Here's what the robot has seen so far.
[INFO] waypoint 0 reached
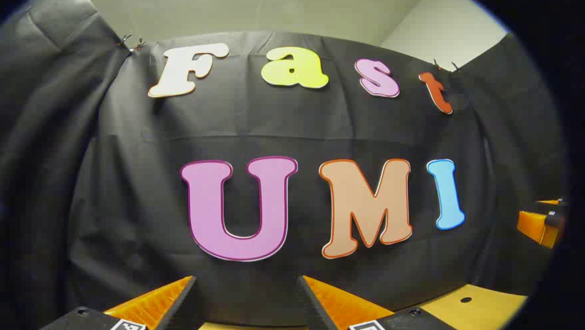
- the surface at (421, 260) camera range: 24.6 inches
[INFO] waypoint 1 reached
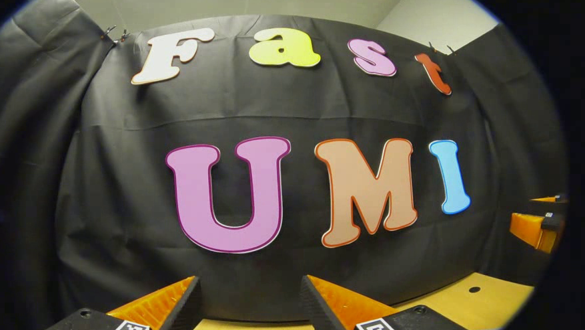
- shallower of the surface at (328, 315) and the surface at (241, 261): The surface at (328, 315)
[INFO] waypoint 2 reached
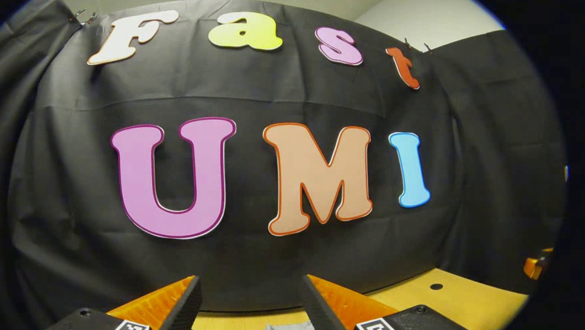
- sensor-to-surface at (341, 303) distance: 3.8 inches
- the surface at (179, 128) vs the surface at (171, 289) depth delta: 13.8 inches
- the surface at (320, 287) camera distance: 4.8 inches
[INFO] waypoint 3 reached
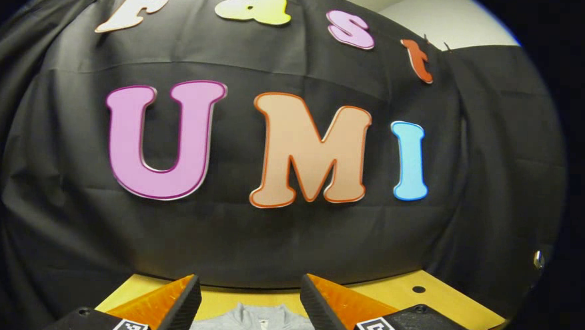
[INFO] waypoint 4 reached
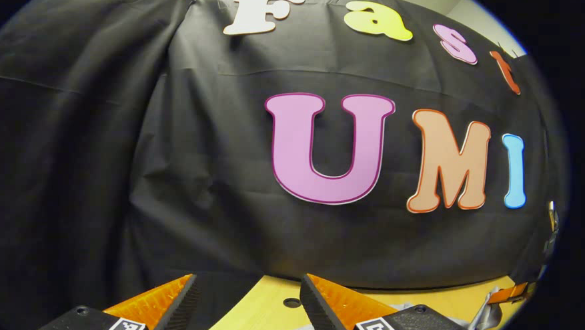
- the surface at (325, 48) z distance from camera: 22.9 inches
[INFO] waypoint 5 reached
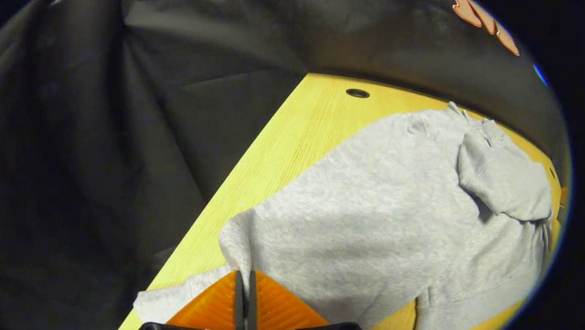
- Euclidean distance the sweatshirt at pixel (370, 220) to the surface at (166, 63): 24.3 inches
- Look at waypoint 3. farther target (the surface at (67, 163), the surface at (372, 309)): The surface at (67, 163)
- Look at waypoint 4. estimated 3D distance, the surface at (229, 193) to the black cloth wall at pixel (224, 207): 2.2 inches
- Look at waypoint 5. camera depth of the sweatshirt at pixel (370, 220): 7.6 inches
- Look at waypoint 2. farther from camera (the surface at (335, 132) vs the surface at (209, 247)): The surface at (335, 132)
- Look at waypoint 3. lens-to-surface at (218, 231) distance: 20.1 inches
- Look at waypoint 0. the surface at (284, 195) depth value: 22.2 inches
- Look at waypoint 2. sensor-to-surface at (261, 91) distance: 22.7 inches
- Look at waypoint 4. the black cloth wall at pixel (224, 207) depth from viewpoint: 24.0 inches
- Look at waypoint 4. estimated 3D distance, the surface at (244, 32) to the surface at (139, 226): 33.0 inches
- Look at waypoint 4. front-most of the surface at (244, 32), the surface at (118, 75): The surface at (118, 75)
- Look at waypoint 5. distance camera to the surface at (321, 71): 22.6 inches
